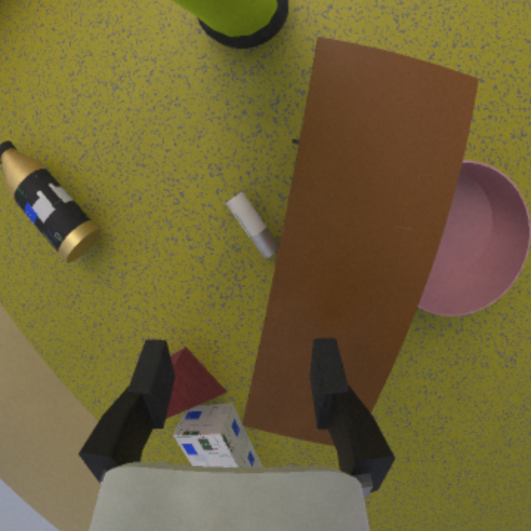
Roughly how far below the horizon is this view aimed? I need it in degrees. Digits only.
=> 67
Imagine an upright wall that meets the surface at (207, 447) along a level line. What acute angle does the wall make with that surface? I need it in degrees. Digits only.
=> 90
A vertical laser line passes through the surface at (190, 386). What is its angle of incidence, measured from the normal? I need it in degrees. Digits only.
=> 90
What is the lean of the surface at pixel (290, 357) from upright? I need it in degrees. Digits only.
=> 90
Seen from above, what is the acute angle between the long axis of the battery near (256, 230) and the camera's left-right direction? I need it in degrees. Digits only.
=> 56
